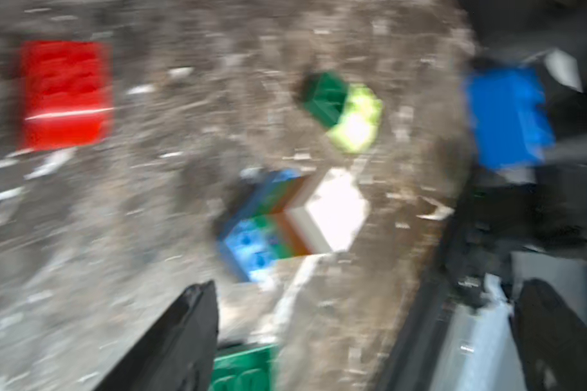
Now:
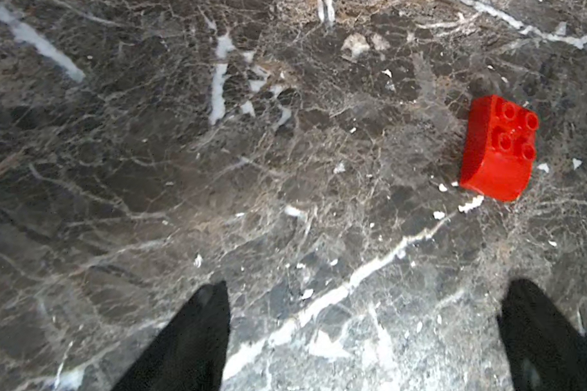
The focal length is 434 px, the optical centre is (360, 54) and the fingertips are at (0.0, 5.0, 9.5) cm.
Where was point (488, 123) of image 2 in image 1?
[30, 75]
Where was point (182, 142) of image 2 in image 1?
out of view
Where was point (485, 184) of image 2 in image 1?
[57, 137]
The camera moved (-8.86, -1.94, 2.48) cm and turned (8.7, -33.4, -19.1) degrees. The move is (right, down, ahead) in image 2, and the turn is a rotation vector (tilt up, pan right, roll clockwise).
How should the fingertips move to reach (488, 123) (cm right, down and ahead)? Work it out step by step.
Same point in image 1: (30, 75)
Lens distortion: small
Without the rotation = (30, 75) rotated by (-8.7, 33.4, 19.1) degrees = (326, 81)
Disparity in x = 326 - 488 = -162 px
Pixels from centre = 326 - 360 = -34 px
Depth = (focal length * move right - pixels from centre * move ahead) / disparity = (434 * (-8.86) - (-34) * 2.48) / (-162) = (-3845.24 - (-84.32)) / (-162) = -3760.92 / (-162) = 23.2 cm
Right of the camera: about 6.9 cm
Down from the camera: about 3.5 cm
From the fingertips = (right, down, depth) - fingertips = (6.9, 3.5, 23.2) - (0.0, 5.0, 9.5) = (6.9, -1.5, 13.7) cm
Between the fingers? no
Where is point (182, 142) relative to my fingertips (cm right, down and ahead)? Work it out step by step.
Same point in image 1: out of view, so can't triangulate
Estimated depth: about 18.6 cm
Right of the camera: about -7.6 cm
Down from the camera: about 3.6 cm
From the fingertips = (right, down, depth) - fingertips = (-7.6, 3.6, 18.6) - (0.0, 5.0, 9.5) = (-7.6, -1.4, 9.1) cm
Between the fingers? no
